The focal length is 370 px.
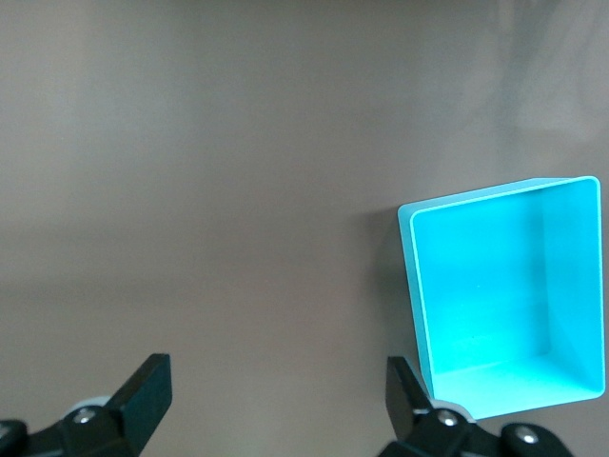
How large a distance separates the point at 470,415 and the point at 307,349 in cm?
25.2

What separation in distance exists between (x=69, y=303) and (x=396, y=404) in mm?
600

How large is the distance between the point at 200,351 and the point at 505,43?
2.150 ft

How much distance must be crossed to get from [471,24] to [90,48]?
538 millimetres

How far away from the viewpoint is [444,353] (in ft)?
1.936

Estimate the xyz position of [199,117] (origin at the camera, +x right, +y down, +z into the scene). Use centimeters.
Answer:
(-15.5, -16.2, 53.0)

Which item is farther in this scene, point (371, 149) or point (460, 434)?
point (371, 149)

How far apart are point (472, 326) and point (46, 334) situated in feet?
2.234

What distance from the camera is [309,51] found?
20.45 inches

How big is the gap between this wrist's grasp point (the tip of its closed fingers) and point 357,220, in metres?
0.412

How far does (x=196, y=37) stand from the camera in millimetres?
513

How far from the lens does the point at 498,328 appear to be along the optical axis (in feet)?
1.944

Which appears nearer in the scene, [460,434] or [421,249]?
[460,434]

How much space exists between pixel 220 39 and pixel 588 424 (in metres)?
0.867

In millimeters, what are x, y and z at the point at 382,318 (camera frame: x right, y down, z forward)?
(120, 142, 589)

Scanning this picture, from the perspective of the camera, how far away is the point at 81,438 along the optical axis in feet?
0.316

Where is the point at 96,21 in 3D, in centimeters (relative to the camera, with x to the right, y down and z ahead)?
(-29.2, -28.9, 50.6)

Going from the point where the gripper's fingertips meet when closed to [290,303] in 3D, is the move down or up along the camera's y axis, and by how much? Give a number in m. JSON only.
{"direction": "down", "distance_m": 0.055}

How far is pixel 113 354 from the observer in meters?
0.591

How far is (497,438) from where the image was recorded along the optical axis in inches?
4.03

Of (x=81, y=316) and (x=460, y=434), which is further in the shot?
(x=81, y=316)

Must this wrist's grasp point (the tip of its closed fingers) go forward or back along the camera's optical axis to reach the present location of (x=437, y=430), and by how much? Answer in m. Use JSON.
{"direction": "back", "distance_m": 0.064}

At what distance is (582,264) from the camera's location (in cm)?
50.0

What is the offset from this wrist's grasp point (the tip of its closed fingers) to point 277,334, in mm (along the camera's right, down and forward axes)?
(-36, 107, 424)

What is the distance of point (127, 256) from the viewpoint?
56.1cm
